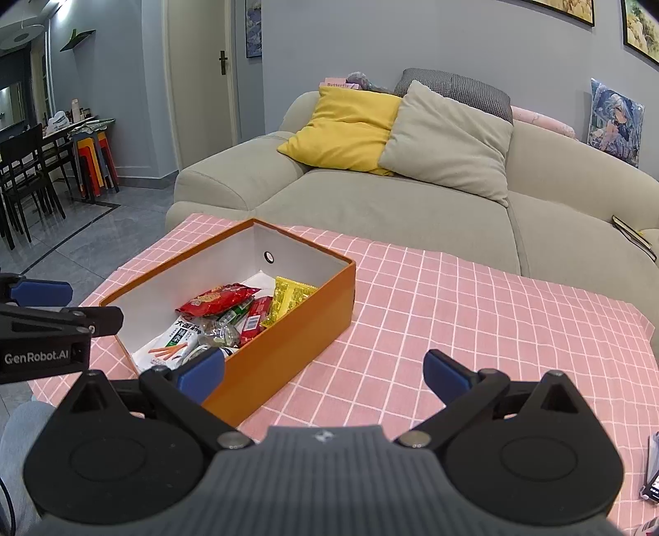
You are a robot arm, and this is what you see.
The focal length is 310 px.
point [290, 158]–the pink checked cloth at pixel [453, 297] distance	79.7 cm
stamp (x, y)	Can't see any stamp
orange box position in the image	[288, 325]
